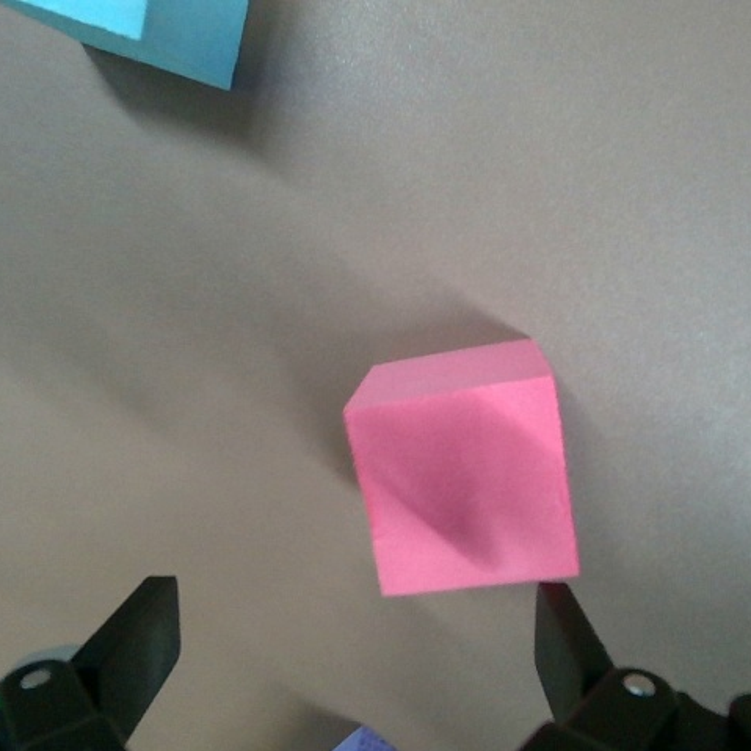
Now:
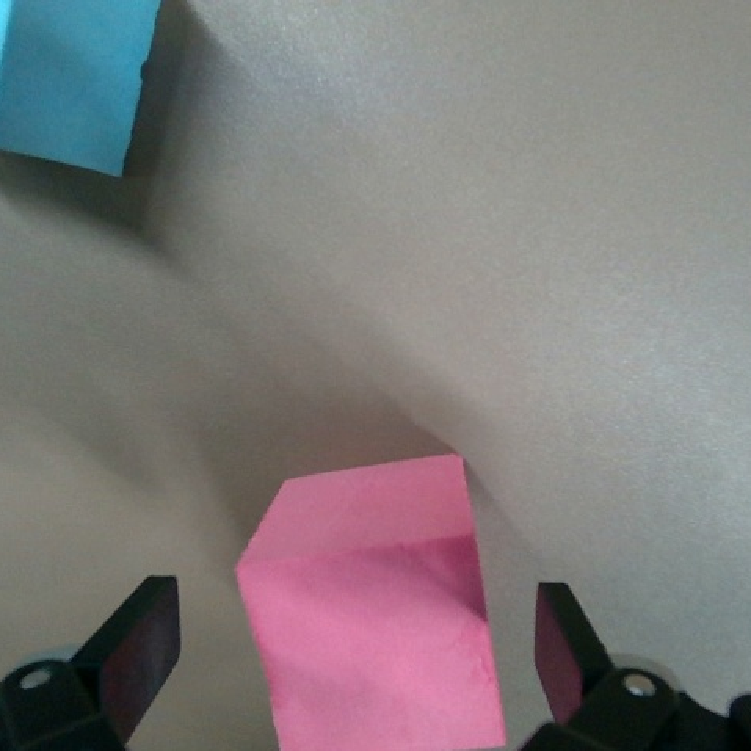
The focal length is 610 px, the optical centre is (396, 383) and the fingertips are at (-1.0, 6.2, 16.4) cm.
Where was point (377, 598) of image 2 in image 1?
[464, 437]
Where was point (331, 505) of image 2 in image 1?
[419, 374]
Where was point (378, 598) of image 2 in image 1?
[466, 437]
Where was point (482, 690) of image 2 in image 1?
[559, 523]
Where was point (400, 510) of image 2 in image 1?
[482, 372]
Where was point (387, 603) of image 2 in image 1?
[473, 442]
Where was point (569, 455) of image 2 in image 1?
[635, 338]
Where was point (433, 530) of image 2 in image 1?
[514, 379]
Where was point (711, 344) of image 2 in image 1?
out of view
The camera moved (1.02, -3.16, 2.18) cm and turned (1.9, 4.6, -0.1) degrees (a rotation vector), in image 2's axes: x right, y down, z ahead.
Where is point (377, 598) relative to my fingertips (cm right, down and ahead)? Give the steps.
In image 1: (464, 437)
Lens distortion: small
With the camera's turn undone = (464, 437) rotated by (-1.9, -4.6, 0.1) degrees = (415, 457)
Parallax in y = 457 - 598 = -141 px
Pixels from centre = 457 - 383 = 74 px
Depth = (focal length * move down - pixels from centre * move ahead) / parallax = (610 * (-3.16) - 74 * 2.18) / (-141) = (-1927.6 - 161.32) / (-141) = -2088.92 / (-141) = 14.8 cm
Right of the camera = (x - centre x) * depth / focal length = (377 - 396) * 14.8 / 610 = -0.5 cm
Down from the camera = (y - centre y) * depth / focal length = (598 - 383) * 14.8 / 610 = 5.2 cm
From the fingertips = (right, down, depth) - fingertips = (-0.5, 5.2, 14.8) - (-1.0, 6.2, 16.4) = (0.5, -1.0, -1.6) cm
Between the fingers? maybe
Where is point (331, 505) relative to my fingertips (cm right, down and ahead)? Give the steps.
In image 1: (419, 374)
Lens distortion: small
With the camera's turn undone = (419, 374) rotated by (-1.9, -4.6, 0.1) degrees = (370, 394)
Parallax in y = 394 - 505 = -111 px
Pixels from centre = 394 - 383 = 11 px
Depth = (focal length * move down - pixels from centre * move ahead) / parallax = (610 * (-3.16) - 11 * 2.18) / (-111) = (-1927.6 - 23.98) / (-111) = -1951.58 / (-111) = 17.6 cm
Right of the camera = (x - centre x) * depth / focal length = (331 - 396) * 17.6 / 610 = -1.9 cm
Down from the camera = (y - centre y) * depth / focal length = (505 - 383) * 17.6 / 610 = 3.5 cm
From the fingertips = (right, down, depth) - fingertips = (-1.9, 3.5, 17.6) - (-1.0, 6.2, 16.4) = (-0.9, -2.7, 1.2) cm
Between the fingers? no
